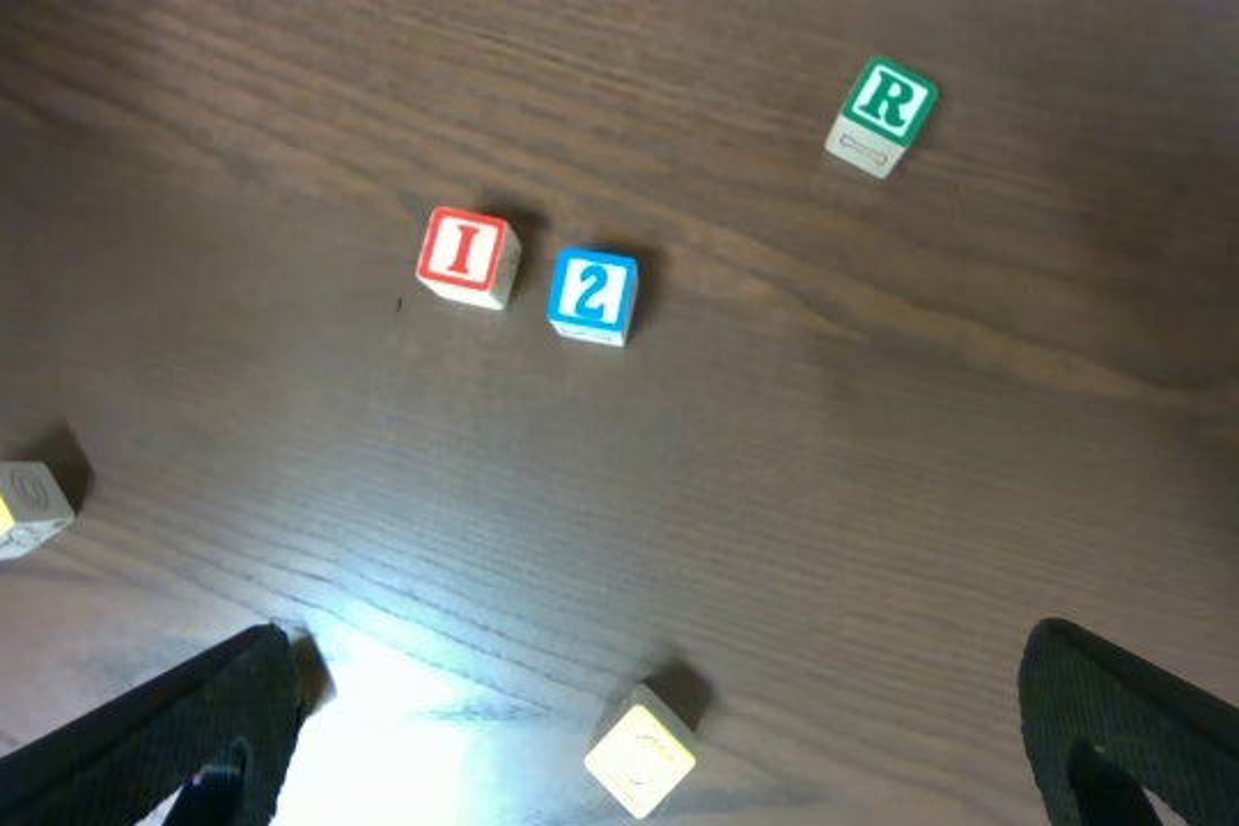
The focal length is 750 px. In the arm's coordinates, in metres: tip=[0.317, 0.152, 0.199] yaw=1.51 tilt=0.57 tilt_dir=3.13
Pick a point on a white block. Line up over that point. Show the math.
White block: at (473, 244)
Spot straight below the gripper: (664, 567)
Error right in the image ≈ -0.074 m
Error up in the image ≈ 0.124 m
Image right, in the arm's axes = (cos(yaw), sin(yaw)) = (cos(1.51), sin(1.51)) = (0.061, 0.998)
Image up, in the arm's axes = (-sin(yaw), cos(yaw)) = (-0.998, 0.061)
Move = error right · image right + error up · image up = -0.074 · (0.061, 0.998) + 0.124 · (-0.998, 0.061) = (-0.128, -0.066) m
Target = tip + move = (0.317, 0.152) + (-0.128, -0.066) = (0.189, 0.086) m
Length of the move = √((-0.128)² + (-0.066)²) = 0.144 m
Lined up before the move (within 0.02 m)? 0.144 ≥ 0.02, so no
